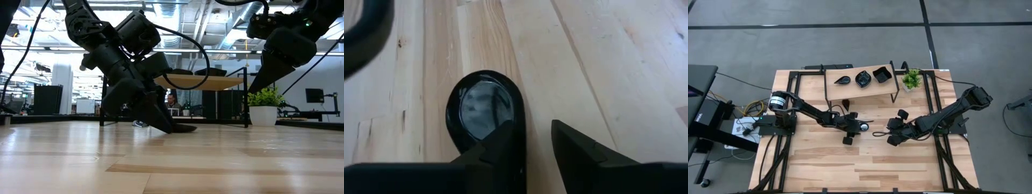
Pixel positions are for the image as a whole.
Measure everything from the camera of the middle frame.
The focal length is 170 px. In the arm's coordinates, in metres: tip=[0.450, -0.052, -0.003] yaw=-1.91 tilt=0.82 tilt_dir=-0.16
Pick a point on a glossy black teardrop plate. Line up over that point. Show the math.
Glossy black teardrop plate: pixel (484, 110)
Spot straight below the gripper: (534, 131)
Offset right in the picture ≈ -0.031 m
Offset up in the picture ≈ 0.012 m
Picture right, in the arm's axes = (cos(yaw), sin(yaw)) = (cos(-1.91), sin(-1.91)) = (-0.333, -0.943)
Picture up, in the arm's axes = (-sin(yaw), cos(yaw)) = (0.943, -0.333)
Move = offset right · picture right + offset up · picture up = -0.031 · (-0.333, -0.943) + 0.012 · (0.943, -0.333) = (0.022, 0.025) m
Goal = tip + move = (0.450, -0.052) + (0.022, 0.025) = (0.472, -0.027) m
Distance to move = √(0.022² + 0.025²) = 0.033 m
Lined up to begin with (within 0.02 m)? 0.033 ≥ 0.02, so no
